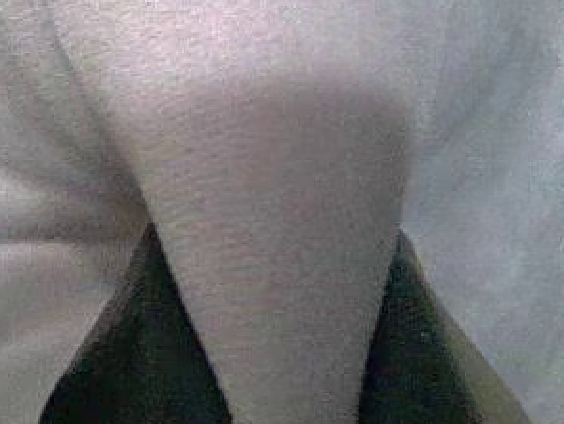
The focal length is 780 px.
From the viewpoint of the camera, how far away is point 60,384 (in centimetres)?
6.2

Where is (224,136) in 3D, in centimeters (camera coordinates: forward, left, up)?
(6.3, 0.5, 0.6)

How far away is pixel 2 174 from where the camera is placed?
113 millimetres

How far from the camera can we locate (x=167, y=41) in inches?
2.55

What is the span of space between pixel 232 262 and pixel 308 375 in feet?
0.035

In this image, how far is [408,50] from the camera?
7.7 cm

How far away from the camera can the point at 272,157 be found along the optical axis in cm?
6.3

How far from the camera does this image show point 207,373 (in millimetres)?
62

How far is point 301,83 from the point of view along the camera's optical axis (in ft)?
0.211

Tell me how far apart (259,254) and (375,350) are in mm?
13

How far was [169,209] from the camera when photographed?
64 mm

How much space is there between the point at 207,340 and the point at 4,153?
61 mm

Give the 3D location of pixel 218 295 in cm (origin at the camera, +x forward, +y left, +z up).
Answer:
(6.3, 0.5, -0.7)

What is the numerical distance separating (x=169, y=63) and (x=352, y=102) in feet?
0.052

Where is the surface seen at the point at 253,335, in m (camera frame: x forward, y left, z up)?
(0.063, 0.002, -0.010)

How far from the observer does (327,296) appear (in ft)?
0.212
